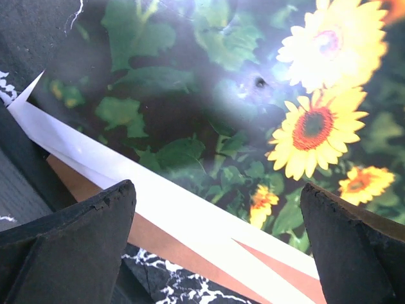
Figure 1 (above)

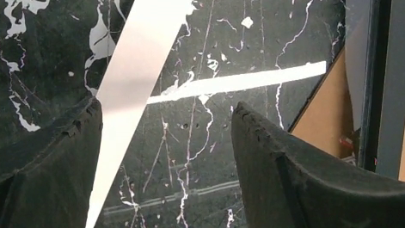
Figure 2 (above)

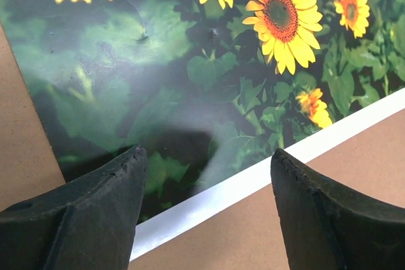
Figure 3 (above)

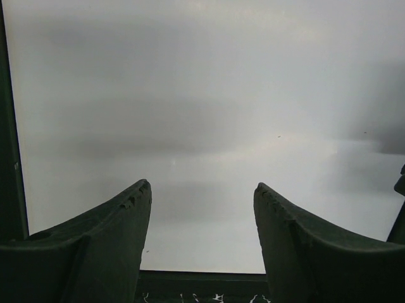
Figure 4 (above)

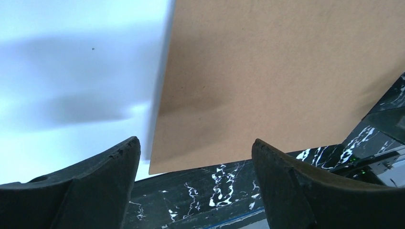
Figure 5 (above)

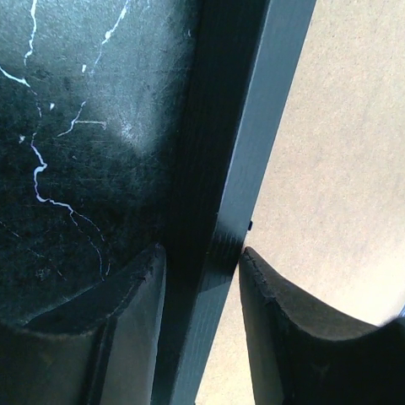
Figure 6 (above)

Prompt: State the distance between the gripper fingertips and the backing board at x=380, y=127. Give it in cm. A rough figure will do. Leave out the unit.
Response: 11

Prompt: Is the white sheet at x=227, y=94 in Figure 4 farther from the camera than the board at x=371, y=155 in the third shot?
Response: Nope

